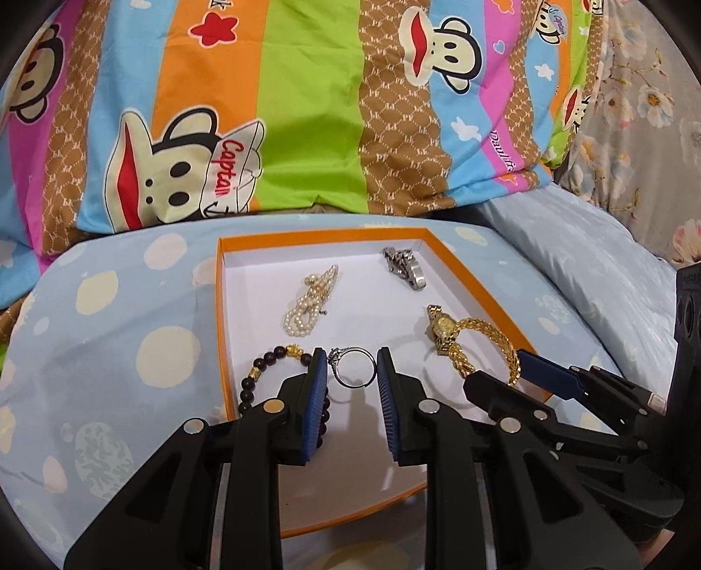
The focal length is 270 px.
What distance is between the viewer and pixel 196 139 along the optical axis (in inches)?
9.59

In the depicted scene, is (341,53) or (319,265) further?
(341,53)

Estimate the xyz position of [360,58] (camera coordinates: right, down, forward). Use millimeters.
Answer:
(15, -325, 287)

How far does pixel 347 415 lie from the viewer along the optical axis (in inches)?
5.72

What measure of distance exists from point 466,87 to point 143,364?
2.004 feet

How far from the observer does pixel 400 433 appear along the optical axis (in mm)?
69

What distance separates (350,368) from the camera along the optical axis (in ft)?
0.548

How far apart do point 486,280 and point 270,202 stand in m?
0.266

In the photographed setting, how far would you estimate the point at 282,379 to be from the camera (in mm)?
154

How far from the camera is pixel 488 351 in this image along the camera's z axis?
0.652 feet

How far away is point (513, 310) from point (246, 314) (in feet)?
0.830

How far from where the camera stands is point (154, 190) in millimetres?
232

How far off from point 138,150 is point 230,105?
4.77 inches

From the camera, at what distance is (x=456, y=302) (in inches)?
9.30

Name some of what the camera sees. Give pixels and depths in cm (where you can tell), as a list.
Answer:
- black bead bracelet (255,375)
- pale blue pillow (591,285)
- pearl bracelet (309,302)
- striped cartoon-monkey quilt (306,109): 28.4 cm
- white floor (232,307): 18.6 cm
- gold watch (443,329): 19.3 cm

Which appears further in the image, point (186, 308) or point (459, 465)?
point (186, 308)

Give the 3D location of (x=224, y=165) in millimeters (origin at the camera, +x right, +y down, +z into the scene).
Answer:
(-154, -146, 282)

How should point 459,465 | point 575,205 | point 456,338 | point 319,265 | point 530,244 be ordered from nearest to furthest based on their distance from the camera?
point 459,465 < point 456,338 < point 319,265 < point 530,244 < point 575,205
